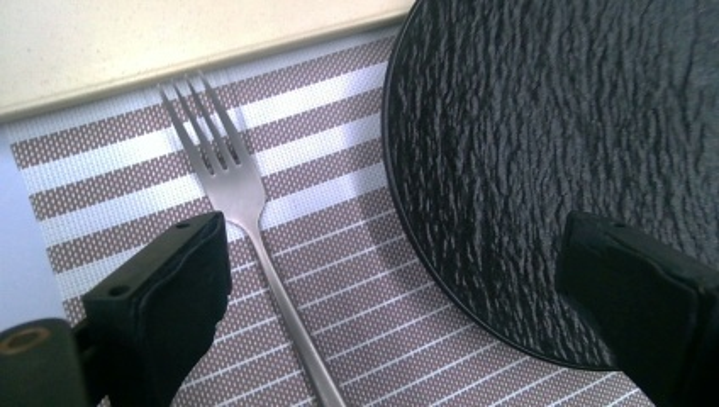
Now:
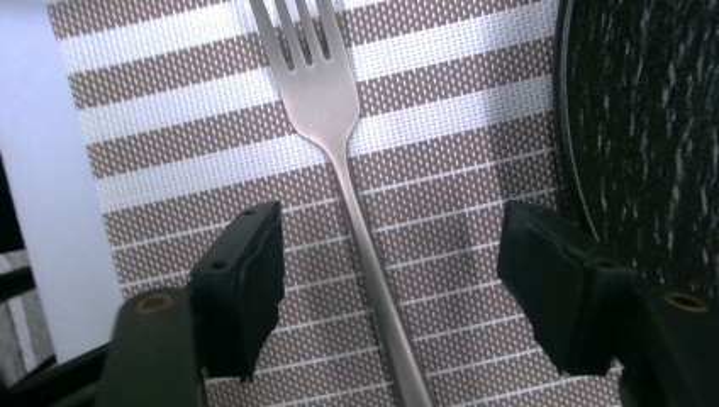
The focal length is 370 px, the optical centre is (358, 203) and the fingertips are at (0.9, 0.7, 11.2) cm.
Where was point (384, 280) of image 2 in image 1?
[298, 317]
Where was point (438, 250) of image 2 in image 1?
[335, 288]
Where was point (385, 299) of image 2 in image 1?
[300, 330]
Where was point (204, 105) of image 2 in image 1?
[146, 206]
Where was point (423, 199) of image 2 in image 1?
[319, 253]
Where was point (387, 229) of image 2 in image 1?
[296, 279]
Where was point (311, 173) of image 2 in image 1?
[234, 246]
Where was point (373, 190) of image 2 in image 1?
[282, 252]
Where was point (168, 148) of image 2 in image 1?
[119, 241]
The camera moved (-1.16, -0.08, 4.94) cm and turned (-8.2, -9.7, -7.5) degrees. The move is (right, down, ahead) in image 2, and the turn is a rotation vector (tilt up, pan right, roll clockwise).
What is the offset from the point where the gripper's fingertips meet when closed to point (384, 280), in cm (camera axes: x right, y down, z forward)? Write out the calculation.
In image 1: (298, 317)
Lens distortion: small
Corrected for the turn = (298, 317) rotated by (8.2, 9.7, 7.5) degrees = (352, 256)
Shift in x = 352 - 384 = -32 px
Pixels from centre = 352 - 358 = -6 px
Depth = (focal length * move right - pixels from centre * move ahead) / shift = (370 * (-1.16) - (-6) * 4.94) / (-32) = (-429.2 - (-29.64)) / (-32) = -399.56 / (-32) = 12.5 cm
Right of the camera = (x - centre x) * depth / focal length = (384 - 358) * 12.5 / 370 = 0.9 cm
Down from the camera = (y - centre y) * depth / focal length = (280 - 203) * 12.5 / 370 = 2.6 cm
From the fingertips = (right, down, depth) - fingertips = (0.9, 2.6, 12.5) - (0.9, 0.7, 11.2) = (0.0, 1.9, 1.3) cm
Between the fingers? no
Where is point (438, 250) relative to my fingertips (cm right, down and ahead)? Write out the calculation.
In image 1: (335, 288)
Lens distortion: small
Corrected for the turn = (335, 288) rotated by (8.2, 9.7, 7.5) degrees = (390, 234)
Shift in x = 390 - 438 = -48 px
Pixels from centre = 390 - 358 = 32 px
Depth = (focal length * move right - pixels from centre * move ahead) / shift = (370 * (-1.16) - 32 * 4.94) / (-48) = (-429.2 - 158.08) / (-48) = -587.28 / (-48) = 12.2 cm
Right of the camera = (x - centre x) * depth / focal length = (438 - 358) * 12.2 / 370 = 2.6 cm
Down from the camera = (y - centre y) * depth / focal length = (250 - 203) * 12.2 / 370 = 1.5 cm
From the fingertips = (right, down, depth) - fingertips = (2.6, 1.5, 12.2) - (0.9, 0.7, 11.2) = (1.7, 0.8, 1.0) cm
Between the fingers? maybe
